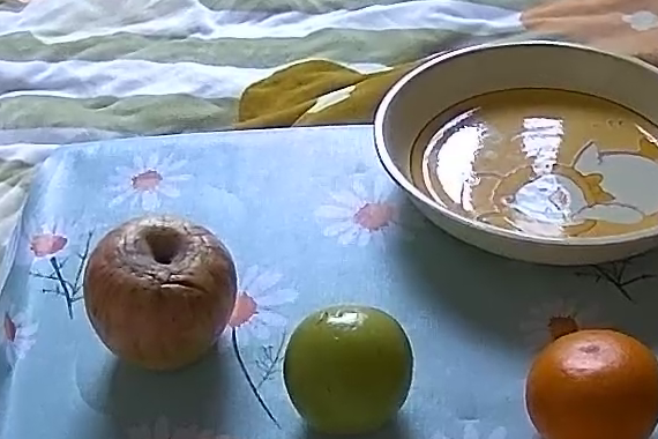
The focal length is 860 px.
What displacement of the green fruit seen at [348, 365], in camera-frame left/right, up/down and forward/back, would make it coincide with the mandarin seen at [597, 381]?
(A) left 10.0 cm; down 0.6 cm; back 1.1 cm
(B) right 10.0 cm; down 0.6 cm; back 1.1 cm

B

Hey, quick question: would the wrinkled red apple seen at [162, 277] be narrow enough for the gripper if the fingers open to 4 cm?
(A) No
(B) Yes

A

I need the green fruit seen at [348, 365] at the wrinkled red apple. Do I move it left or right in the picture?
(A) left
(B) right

A

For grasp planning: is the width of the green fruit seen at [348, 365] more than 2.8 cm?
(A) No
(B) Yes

B

